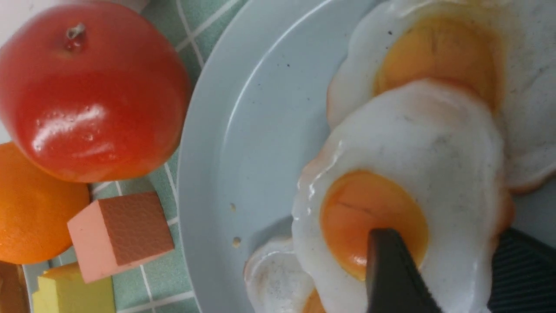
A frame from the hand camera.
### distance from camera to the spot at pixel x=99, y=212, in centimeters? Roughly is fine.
Around 20 cm.

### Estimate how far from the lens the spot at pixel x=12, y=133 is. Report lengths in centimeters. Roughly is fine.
Around 16 cm.

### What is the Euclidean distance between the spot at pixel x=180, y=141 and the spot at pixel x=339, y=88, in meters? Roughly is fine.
Around 0.08 m.

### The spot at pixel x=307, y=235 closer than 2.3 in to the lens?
No.

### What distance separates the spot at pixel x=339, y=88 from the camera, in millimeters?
Around 146 mm.

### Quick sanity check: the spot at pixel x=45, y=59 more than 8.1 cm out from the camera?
Yes.

